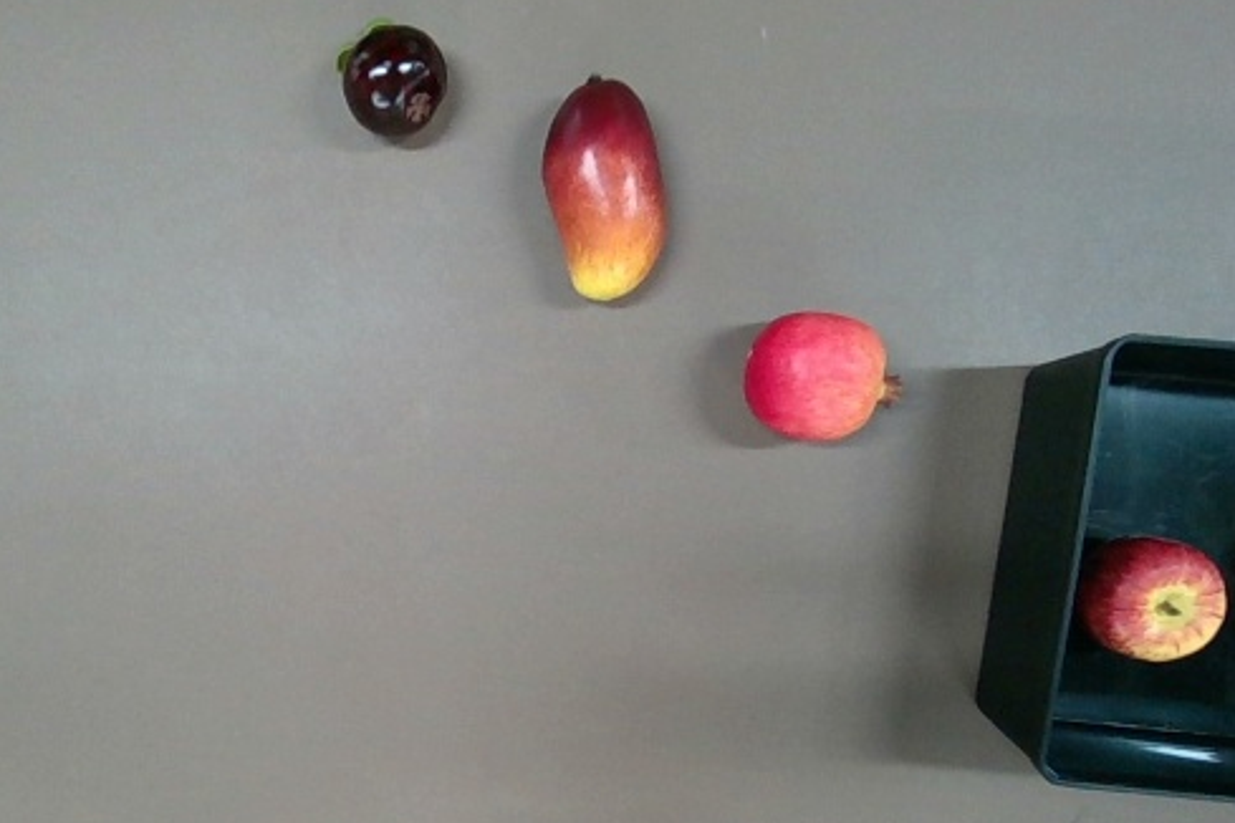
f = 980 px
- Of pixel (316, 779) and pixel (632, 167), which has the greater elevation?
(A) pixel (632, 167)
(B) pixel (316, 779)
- A
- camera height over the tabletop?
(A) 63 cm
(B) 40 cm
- A
